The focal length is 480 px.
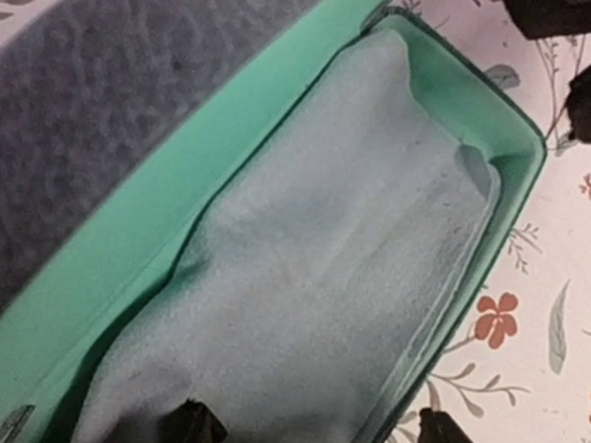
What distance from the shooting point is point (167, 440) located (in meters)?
0.081

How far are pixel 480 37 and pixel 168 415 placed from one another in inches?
6.17

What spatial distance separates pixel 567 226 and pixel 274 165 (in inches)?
4.36

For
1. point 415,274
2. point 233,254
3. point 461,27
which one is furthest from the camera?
point 461,27

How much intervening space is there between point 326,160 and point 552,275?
0.297 feet

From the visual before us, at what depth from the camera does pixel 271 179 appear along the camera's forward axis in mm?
107

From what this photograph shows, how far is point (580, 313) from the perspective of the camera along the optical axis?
14.6cm

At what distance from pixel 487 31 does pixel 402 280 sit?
0.338 feet

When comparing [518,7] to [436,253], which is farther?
[436,253]

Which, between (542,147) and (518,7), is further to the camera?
(542,147)

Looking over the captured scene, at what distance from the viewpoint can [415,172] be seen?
13.2cm

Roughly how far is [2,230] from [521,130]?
0.137 meters

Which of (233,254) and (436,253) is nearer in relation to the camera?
(233,254)

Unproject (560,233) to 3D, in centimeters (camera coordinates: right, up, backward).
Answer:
(9.2, -0.5, -15.0)

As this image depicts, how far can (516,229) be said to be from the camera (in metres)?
0.145

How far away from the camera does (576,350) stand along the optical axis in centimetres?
14.3

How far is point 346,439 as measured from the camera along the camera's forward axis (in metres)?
0.103

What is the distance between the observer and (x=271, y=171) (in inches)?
4.22

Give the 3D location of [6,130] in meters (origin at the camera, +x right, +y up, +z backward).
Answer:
(-0.021, 0.006, -0.030)

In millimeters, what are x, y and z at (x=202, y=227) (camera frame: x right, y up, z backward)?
(-19, -1, -99)

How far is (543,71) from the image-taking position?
0.164 metres

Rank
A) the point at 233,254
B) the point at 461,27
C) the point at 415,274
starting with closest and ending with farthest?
the point at 233,254 < the point at 415,274 < the point at 461,27

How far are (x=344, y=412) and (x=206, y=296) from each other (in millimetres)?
42
